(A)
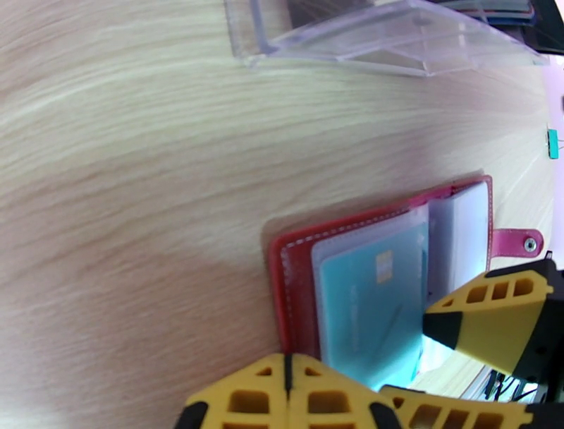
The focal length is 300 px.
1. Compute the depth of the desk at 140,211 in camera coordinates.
~6.7 centimeters
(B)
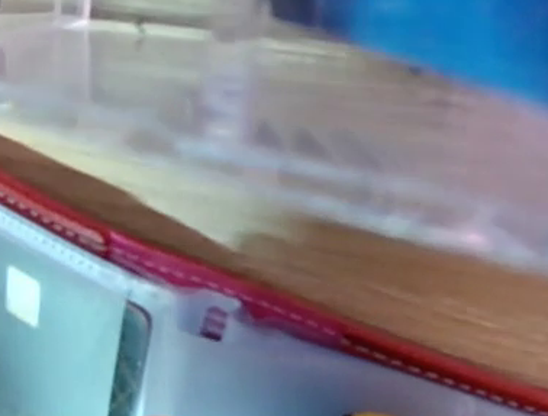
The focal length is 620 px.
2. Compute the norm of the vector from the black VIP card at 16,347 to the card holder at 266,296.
~5.7 centimeters
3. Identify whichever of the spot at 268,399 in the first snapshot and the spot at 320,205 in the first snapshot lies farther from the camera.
the spot at 320,205 in the first snapshot
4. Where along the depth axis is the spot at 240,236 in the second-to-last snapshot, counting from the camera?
~8.1 centimeters
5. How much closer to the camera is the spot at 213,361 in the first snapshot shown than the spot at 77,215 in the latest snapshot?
2.7 centimeters
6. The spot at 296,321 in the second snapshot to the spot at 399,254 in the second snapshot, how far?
~2.0 centimeters
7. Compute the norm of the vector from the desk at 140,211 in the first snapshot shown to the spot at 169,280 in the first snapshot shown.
~1.9 centimeters
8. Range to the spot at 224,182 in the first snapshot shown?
~7.7 centimeters
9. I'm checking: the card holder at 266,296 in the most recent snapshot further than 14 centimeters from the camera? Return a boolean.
false
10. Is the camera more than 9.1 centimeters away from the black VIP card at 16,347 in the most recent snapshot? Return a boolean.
true
